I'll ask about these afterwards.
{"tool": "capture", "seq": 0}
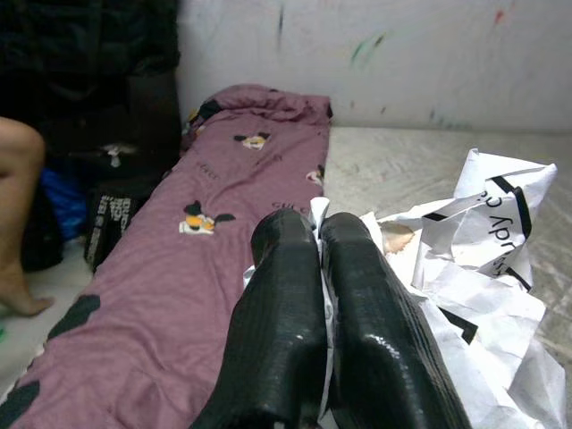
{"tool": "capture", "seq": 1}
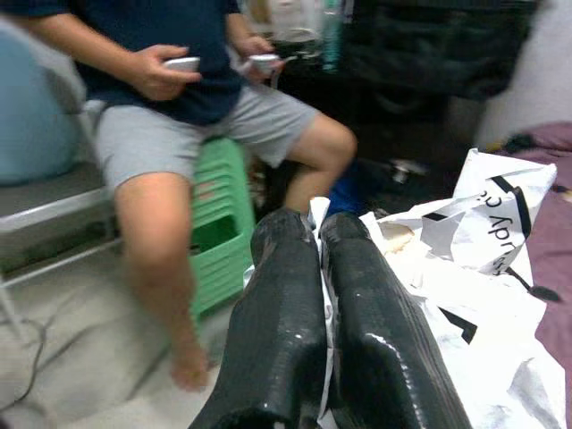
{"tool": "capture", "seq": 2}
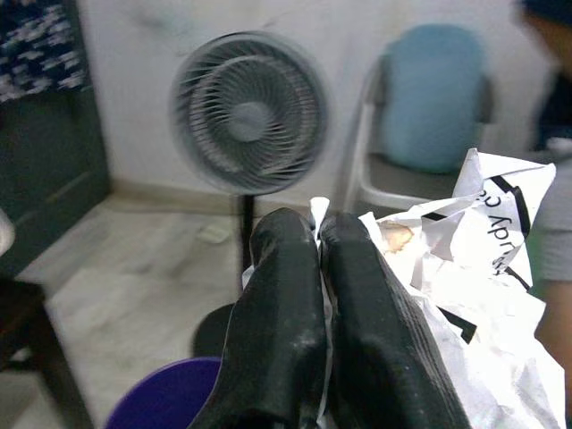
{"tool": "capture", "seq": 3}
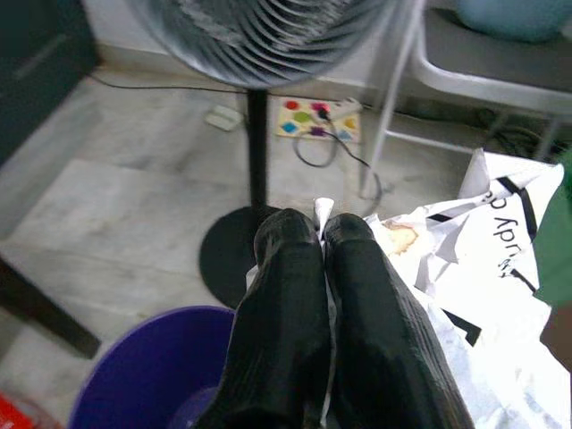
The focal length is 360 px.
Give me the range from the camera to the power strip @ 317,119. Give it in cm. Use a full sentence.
Along the camera's viewing axis, the power strip @ 317,119 is 116.1 centimeters out.
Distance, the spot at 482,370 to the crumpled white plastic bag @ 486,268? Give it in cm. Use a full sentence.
The direct distance between the spot at 482,370 and the crumpled white plastic bag @ 486,268 works out to 4.1 centimeters.
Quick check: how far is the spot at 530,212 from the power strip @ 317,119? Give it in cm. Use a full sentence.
Measured in 3D, the distance from the spot at 530,212 to the power strip @ 317,119 is 107.9 centimeters.
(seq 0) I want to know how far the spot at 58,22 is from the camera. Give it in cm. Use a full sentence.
Looking through the camera, the spot at 58,22 is about 89.4 centimeters away.
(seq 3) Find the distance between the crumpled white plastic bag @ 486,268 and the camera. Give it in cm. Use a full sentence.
The crumpled white plastic bag @ 486,268 is at a depth of 11.6 centimeters.
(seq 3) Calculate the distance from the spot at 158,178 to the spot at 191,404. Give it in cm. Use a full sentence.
The direct distance between the spot at 158,178 and the spot at 191,404 works out to 57.5 centimeters.
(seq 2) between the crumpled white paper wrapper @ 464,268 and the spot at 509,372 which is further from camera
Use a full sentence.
Looking at the crumpled white paper wrapper @ 464,268 and the spot at 509,372, the one further back is the crumpled white paper wrapper @ 464,268.
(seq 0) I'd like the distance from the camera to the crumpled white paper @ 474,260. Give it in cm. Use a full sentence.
The depth of the crumpled white paper @ 474,260 is 11.2 centimeters.
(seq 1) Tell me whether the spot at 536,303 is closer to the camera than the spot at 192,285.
yes
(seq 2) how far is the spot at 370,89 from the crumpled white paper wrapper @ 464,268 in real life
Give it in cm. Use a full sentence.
The 3D distance between the crumpled white paper wrapper @ 464,268 and the spot at 370,89 comes to 117.0 centimeters.
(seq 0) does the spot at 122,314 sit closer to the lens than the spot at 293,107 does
yes
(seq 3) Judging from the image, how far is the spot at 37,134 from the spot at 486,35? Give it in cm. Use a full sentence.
The spot at 486,35 lies at a distance from the spot at 37,134 of about 122.1 centimeters.
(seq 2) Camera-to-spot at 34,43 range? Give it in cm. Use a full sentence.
Seen from the camera, the spot at 34,43 lies at a depth of 100.1 centimeters.
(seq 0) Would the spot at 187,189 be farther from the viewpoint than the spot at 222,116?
no
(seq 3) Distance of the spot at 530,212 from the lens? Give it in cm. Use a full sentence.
Along the camera's viewing axis, the spot at 530,212 is 12.5 centimeters out.
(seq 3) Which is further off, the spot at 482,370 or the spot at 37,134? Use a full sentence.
Comparing how far the spot at 482,370 and the spot at 37,134 are from the camera, the farther is the spot at 37,134.
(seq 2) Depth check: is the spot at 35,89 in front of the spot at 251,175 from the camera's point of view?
no
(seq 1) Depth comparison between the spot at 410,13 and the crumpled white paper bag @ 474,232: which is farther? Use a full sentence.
As for the spot at 410,13 and the crumpled white paper bag @ 474,232, the farther away is the spot at 410,13.
